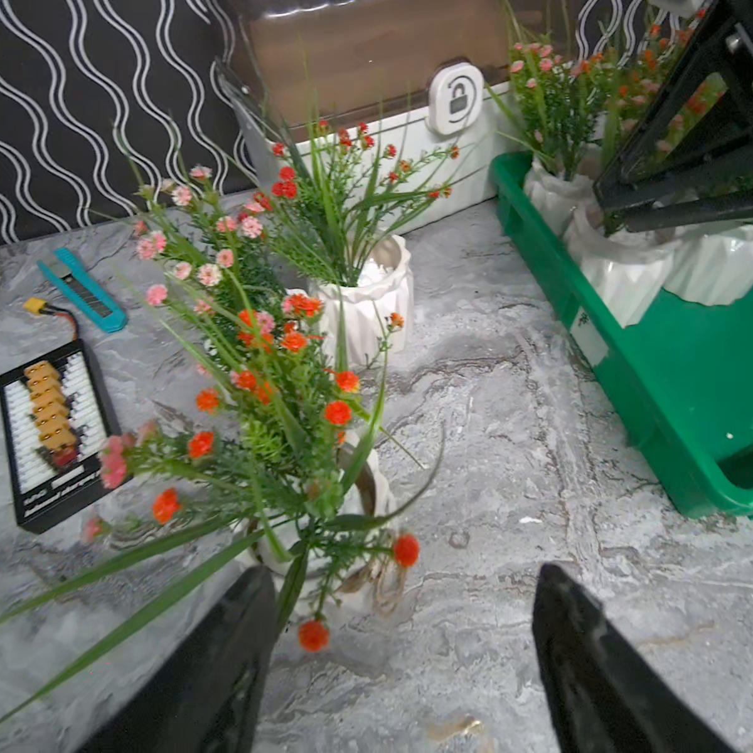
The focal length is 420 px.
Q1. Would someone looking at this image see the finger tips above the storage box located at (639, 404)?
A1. nope

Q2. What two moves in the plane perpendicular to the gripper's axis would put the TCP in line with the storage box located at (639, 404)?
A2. right: 166 mm, down: 75 mm

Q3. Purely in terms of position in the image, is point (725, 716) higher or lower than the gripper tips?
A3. lower

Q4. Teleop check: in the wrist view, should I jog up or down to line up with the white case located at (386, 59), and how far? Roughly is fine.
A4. up: 132 mm

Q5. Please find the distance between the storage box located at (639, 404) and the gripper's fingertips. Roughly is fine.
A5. about 264 mm

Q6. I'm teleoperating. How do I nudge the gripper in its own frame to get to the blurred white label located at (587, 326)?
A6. right: 151 mm, down: 50 mm, forward: 264 mm

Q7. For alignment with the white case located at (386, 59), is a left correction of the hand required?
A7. yep

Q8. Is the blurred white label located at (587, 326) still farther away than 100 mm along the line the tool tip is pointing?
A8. yep

